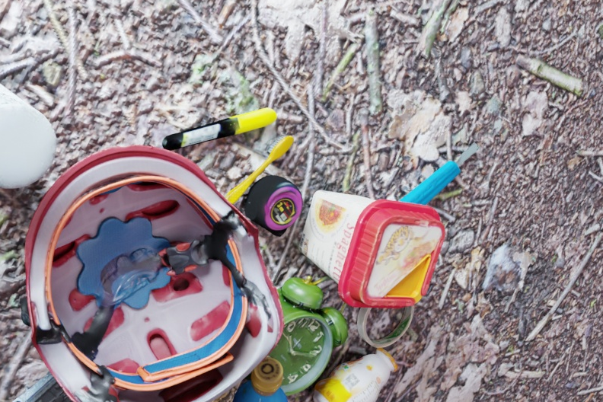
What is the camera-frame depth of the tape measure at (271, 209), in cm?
73.6
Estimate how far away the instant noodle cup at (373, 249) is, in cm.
75.9
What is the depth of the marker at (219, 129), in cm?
69.2
